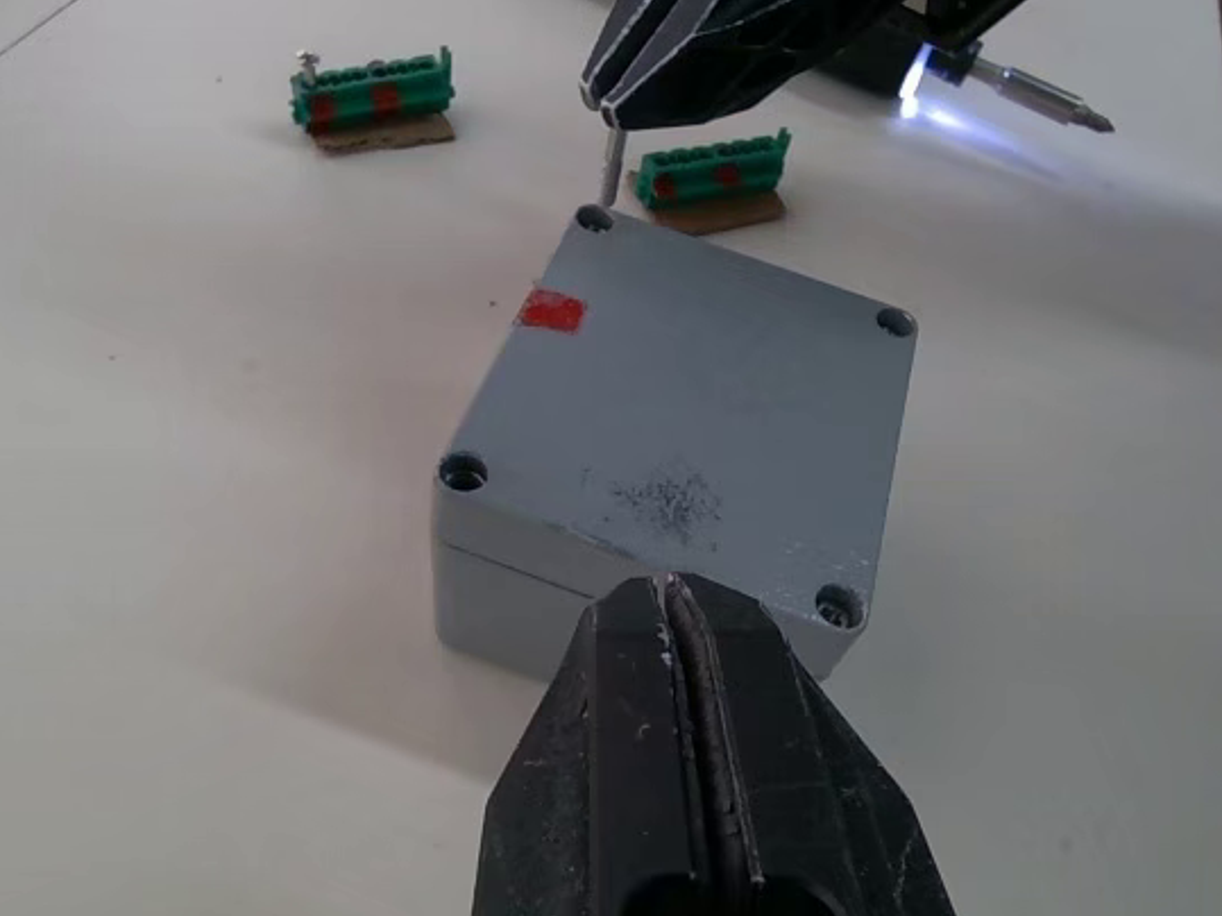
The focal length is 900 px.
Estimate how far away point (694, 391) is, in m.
0.157
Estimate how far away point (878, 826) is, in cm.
6.3
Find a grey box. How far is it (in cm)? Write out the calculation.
Position in the image: (701, 427)
Edge pixels: (469, 411), (880, 540)
Apparent size = sqrt((880 - 469)**2 + (540 - 411)**2) = 431 px
True size ~ 7.1 cm
Distance from the camera = focal length * true size / apparent size = 900 * 7.1 / 431 = 14.8 cm
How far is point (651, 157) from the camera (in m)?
0.255
